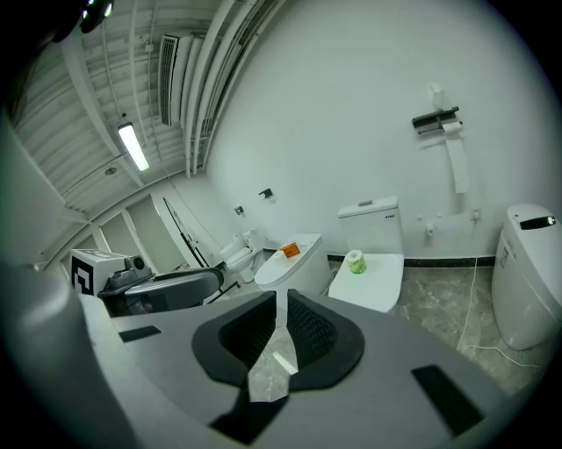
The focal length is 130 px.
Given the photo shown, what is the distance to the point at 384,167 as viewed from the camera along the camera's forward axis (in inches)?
29.29

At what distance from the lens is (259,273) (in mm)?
1082

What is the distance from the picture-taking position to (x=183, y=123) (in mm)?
1439

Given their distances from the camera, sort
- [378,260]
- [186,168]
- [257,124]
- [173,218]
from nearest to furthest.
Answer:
1. [378,260]
2. [257,124]
3. [173,218]
4. [186,168]

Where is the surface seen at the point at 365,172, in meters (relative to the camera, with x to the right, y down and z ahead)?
(0.632, -0.392, 0.856)

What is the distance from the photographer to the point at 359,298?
53.0cm

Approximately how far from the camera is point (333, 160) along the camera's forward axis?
3.253ft

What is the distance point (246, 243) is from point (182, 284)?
9.683 feet

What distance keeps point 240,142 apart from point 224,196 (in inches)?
63.88

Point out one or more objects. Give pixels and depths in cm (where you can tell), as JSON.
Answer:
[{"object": "toilet paper roll", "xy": [450, 128]}, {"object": "black wall holder", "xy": [436, 118]}, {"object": "green-wrapped roll", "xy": [354, 261], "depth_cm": 63.6}]

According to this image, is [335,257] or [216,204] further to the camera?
[216,204]

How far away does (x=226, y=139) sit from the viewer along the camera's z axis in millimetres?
1847

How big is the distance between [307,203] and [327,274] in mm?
767

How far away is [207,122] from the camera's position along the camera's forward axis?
172.5 cm

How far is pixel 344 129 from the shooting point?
796 mm

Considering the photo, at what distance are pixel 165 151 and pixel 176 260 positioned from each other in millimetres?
2489

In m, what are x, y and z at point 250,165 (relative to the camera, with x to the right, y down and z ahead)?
(-0.429, -0.839, 1.756)

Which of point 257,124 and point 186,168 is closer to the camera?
point 257,124
